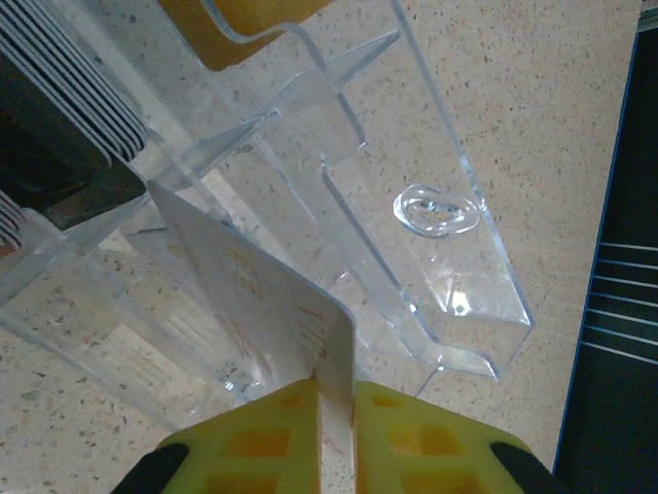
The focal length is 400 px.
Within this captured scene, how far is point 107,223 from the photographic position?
0.445 feet

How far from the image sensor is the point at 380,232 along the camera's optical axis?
22.0 centimetres

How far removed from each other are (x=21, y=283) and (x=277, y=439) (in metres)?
0.106

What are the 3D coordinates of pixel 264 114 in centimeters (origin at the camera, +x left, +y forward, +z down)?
(2.8, 16.9, -5.7)

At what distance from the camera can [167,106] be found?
14.5 centimetres

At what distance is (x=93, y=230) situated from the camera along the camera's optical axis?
0.134 meters

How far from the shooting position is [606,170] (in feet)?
1.326

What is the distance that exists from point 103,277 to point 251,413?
0.310 feet

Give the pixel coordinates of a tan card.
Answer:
(236, 21)

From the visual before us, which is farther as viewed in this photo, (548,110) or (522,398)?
(522,398)

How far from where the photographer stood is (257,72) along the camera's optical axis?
0.164m

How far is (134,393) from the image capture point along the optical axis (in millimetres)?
151

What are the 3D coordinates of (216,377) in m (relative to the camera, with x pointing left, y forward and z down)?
(0.049, 0.171, 0.054)

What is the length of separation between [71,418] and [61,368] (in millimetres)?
19

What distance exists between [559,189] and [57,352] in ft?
1.213

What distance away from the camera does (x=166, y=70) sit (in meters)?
0.143

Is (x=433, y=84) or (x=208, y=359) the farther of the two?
(x=433, y=84)

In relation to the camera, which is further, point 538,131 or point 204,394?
point 538,131

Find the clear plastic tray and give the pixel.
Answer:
[452, 257]

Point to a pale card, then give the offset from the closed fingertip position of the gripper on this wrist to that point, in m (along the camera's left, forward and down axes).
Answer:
(257, 298), offset (0.019, 0.007, -0.023)
